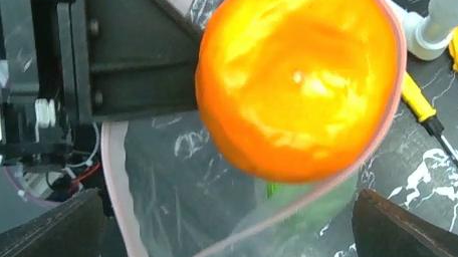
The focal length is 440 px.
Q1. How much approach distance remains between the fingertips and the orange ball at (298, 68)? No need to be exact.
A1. ~3 centimeters

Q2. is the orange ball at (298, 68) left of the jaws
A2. no

